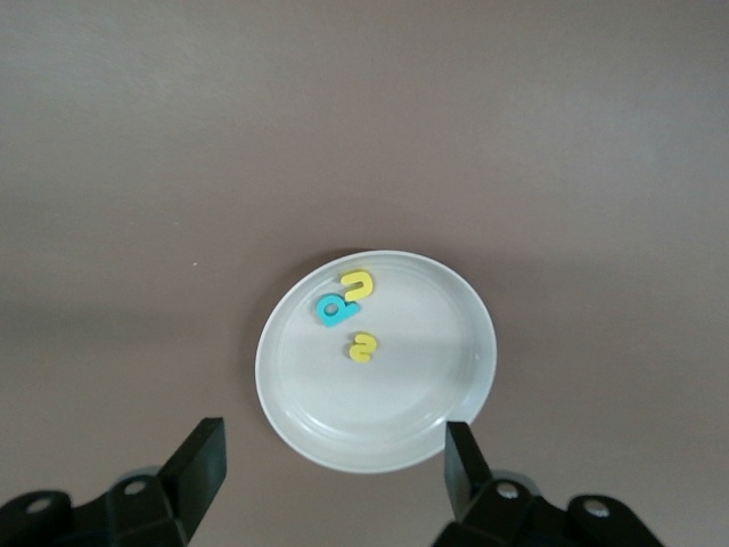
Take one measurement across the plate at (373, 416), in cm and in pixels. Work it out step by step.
Real size: about 20.1 cm
Edge pixels: (290, 445), (459, 276)
Apparent size = sqrt((459 - 290)^2 + (445 - 276)^2) = 239 px
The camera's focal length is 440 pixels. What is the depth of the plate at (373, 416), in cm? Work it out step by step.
Distance = focal length * real size / apparent size = 440 * 20.1 / 239 = 37.0 cm
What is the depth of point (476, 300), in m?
0.356
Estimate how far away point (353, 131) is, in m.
0.335
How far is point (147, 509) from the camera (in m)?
0.101
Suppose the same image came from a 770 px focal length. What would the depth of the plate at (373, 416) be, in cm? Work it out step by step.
Distance = focal length * real size / apparent size = 770 * 20.1 / 239 = 64.8 cm
